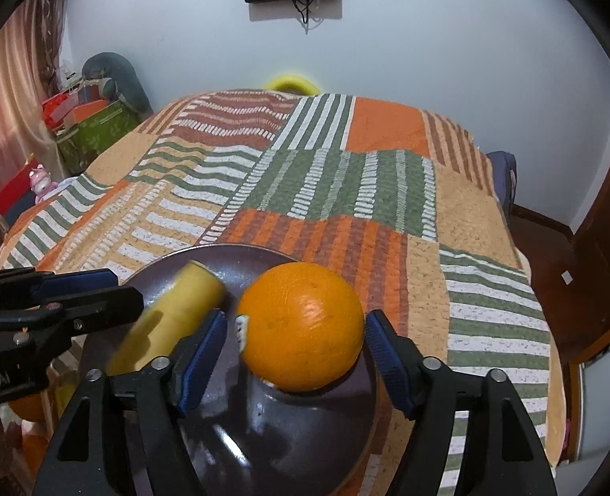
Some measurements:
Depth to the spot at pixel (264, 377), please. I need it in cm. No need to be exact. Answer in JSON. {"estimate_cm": 10}
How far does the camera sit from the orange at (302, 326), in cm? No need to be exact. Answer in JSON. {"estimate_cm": 9}
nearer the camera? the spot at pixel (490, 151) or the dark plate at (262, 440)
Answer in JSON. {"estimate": "dark plate at (262, 440)"}
